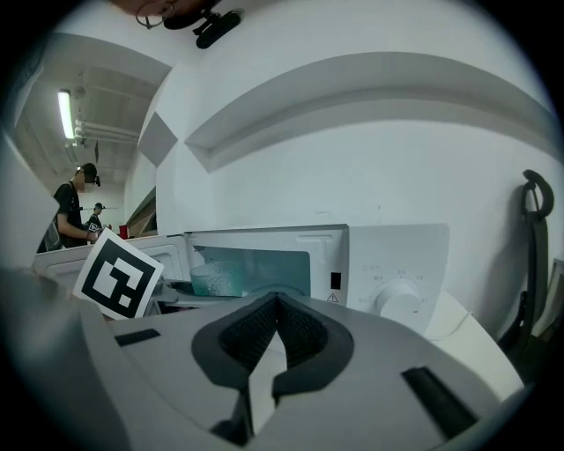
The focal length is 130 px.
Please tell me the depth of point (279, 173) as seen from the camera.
18.9 inches

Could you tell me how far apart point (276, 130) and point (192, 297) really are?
23.0 inches

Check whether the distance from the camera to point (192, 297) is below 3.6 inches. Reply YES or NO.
NO

